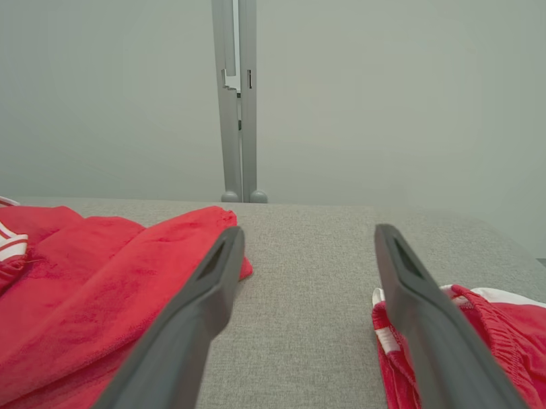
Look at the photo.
Measured in 3D, the distance from pixel (95, 286) to pixel (341, 73) is 0.59m.
Between pixel (341, 73) and pixel (413, 329), the one closer to the camera is pixel (413, 329).
Between pixel (95, 286) and pixel (178, 14), the object deeper in the scene is pixel (178, 14).
Taking depth into account, pixel (462, 66) and pixel (413, 329) are 0.73m apart.
